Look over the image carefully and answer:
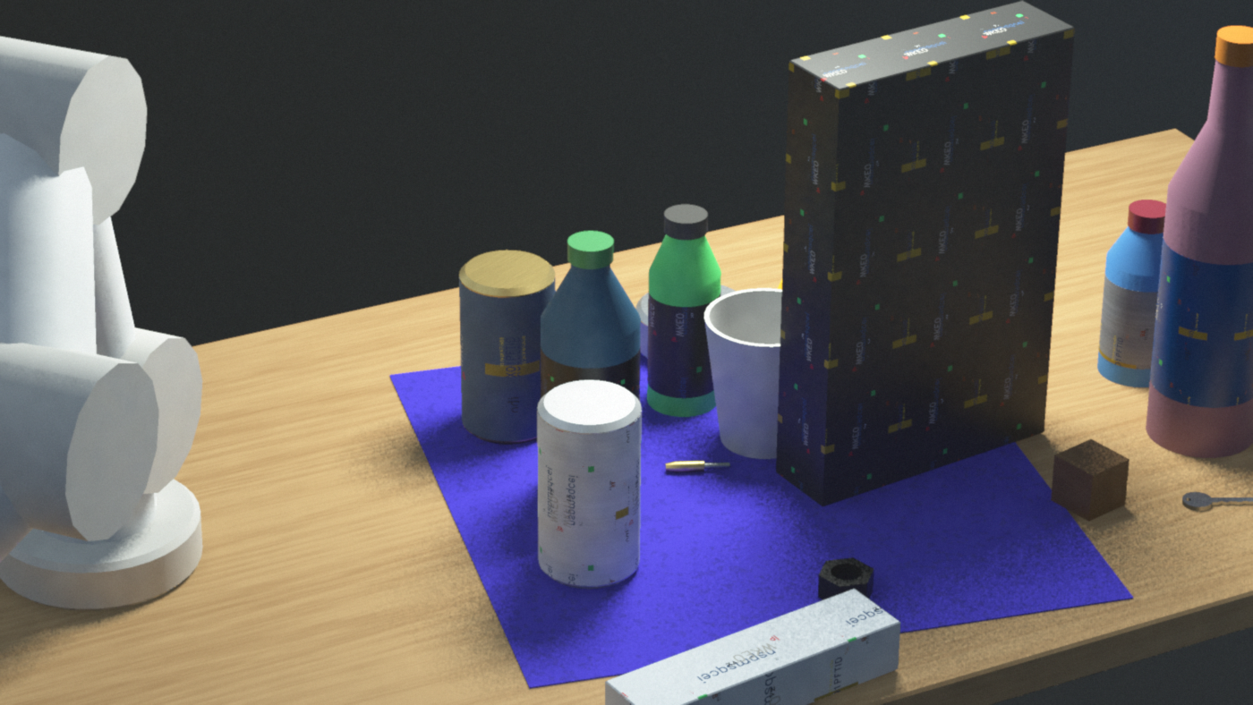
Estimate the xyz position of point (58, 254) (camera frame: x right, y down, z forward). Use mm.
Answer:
(-323, -56, 1902)

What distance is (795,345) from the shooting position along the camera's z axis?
2.226m

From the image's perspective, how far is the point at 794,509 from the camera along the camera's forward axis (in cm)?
224.7

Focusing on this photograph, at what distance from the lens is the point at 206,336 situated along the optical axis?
434.8 centimetres

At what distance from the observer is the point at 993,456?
2312 mm

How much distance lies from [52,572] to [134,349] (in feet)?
0.511

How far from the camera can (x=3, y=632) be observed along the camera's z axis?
2.109 m

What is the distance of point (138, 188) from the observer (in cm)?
474.2

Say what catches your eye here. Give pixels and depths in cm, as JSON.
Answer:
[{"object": "key", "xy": [1207, 501], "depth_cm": 225.7}, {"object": "cube", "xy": [1089, 479], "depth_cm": 222.3}]

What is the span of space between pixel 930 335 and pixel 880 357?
4.2 cm

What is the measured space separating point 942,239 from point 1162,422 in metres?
0.233

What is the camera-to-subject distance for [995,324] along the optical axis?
89.36 inches

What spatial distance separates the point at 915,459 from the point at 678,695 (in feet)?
1.185

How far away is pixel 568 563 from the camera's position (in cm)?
214.7

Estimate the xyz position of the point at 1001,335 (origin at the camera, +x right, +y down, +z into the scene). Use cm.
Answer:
(25.6, -1.1, 227.8)

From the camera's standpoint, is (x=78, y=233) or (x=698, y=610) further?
(x=698, y=610)

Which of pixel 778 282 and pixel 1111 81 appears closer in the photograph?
pixel 778 282

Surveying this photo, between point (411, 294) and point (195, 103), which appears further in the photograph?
point (195, 103)
